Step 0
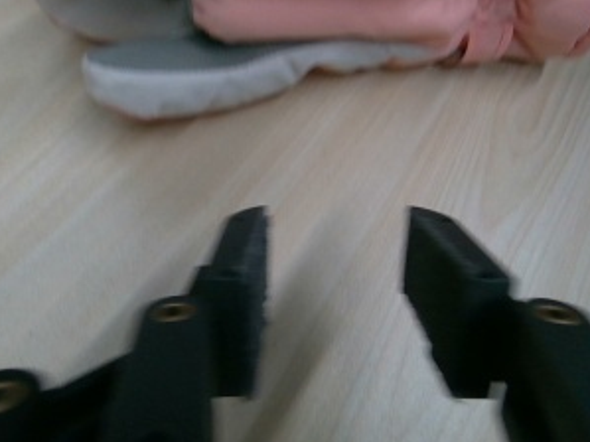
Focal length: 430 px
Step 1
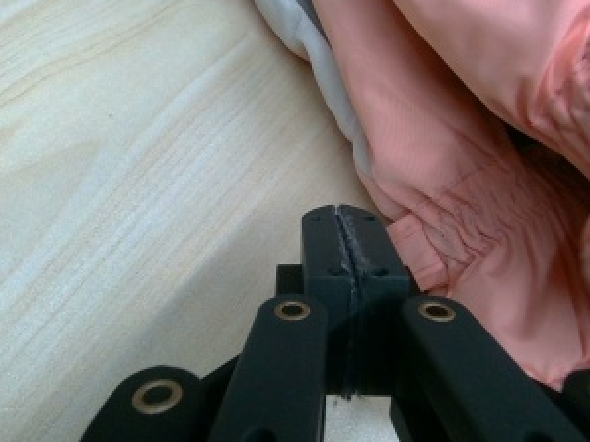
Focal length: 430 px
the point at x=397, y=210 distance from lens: 129 millimeters
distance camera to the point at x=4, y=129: 131 millimeters
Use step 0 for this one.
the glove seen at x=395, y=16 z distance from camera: 154 millimeters
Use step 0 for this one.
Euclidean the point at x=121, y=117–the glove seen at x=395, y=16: 105 millimeters
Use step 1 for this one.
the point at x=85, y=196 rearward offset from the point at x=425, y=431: 61 millimeters
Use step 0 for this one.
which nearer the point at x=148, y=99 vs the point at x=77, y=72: The point at x=148, y=99
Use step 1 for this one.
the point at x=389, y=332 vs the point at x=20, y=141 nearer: The point at x=389, y=332
